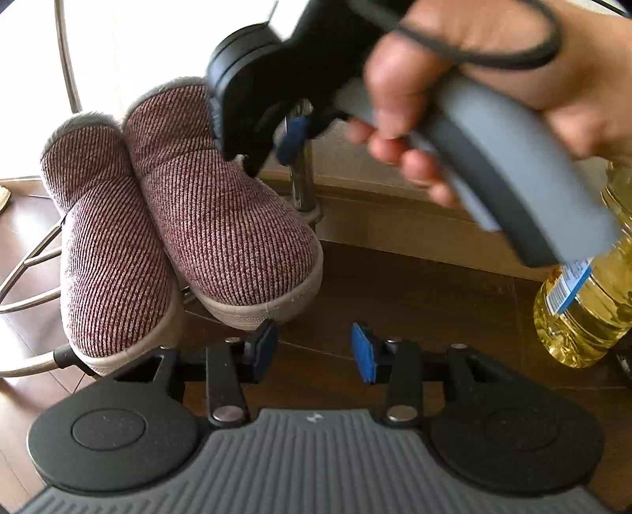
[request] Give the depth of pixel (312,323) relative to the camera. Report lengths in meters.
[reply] 0.242 meters
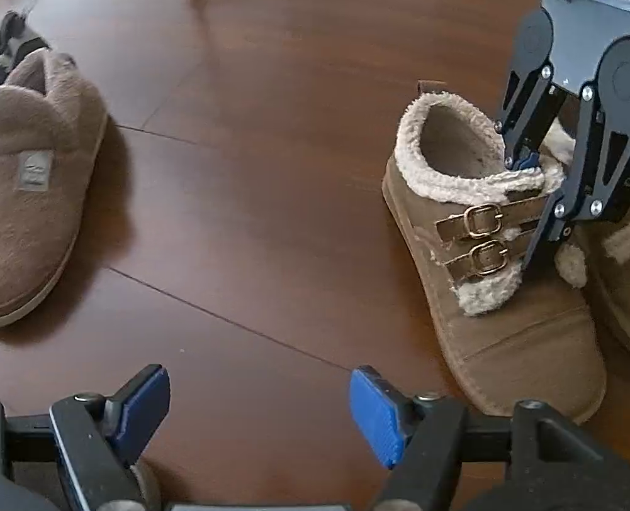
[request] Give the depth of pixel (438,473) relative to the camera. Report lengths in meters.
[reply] 0.074 meters
